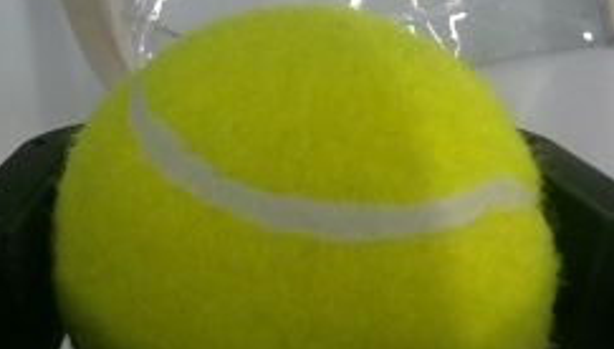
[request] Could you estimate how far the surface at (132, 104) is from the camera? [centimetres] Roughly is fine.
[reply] 7 cm
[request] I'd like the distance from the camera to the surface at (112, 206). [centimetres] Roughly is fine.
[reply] 6 cm
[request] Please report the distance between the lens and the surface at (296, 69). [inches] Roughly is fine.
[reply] 3 in
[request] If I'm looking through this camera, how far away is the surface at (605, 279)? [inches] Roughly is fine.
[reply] 3 in
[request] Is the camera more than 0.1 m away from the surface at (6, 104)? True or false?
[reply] True
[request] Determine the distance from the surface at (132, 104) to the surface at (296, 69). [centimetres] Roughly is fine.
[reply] 2 cm
